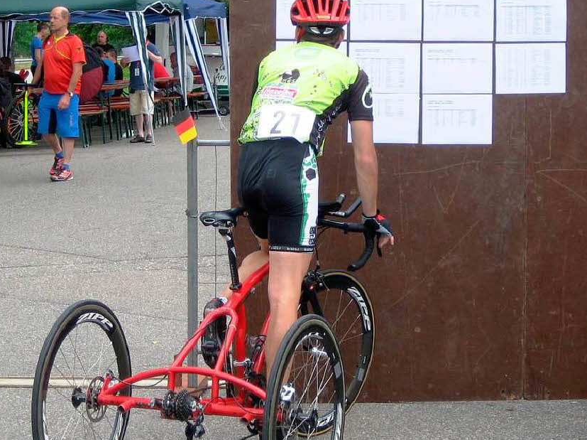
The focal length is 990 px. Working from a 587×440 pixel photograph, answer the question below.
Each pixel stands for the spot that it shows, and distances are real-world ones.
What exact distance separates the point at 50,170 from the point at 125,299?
25.3 ft

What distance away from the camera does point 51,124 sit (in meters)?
12.7

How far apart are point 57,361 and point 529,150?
8.42ft

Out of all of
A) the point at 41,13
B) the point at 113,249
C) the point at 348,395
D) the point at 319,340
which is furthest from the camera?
the point at 41,13

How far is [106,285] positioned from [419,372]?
3.26 meters

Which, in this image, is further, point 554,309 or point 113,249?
point 113,249

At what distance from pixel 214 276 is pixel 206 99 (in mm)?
17325

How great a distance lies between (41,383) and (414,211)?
217 centimetres

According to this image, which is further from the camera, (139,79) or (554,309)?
(139,79)

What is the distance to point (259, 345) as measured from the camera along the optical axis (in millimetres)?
4205

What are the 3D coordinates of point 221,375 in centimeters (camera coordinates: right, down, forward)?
(-27, 58, 368)

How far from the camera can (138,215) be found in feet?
35.5

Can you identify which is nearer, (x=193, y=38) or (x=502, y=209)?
(x=502, y=209)

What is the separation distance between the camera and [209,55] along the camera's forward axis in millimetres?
26739

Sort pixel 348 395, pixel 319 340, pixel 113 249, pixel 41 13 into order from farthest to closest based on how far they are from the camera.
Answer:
1. pixel 41 13
2. pixel 113 249
3. pixel 348 395
4. pixel 319 340

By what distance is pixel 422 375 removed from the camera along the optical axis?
5155 millimetres

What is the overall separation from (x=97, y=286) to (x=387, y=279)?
126 inches

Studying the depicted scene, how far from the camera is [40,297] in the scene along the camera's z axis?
7.28m

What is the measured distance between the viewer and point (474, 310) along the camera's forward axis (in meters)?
5.11

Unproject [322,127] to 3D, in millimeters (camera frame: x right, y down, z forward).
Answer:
(118, -375, 4038)

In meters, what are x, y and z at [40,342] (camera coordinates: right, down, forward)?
(-1.57, 0.76, 6.19)

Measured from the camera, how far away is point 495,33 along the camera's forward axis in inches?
195

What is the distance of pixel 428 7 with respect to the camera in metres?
4.90
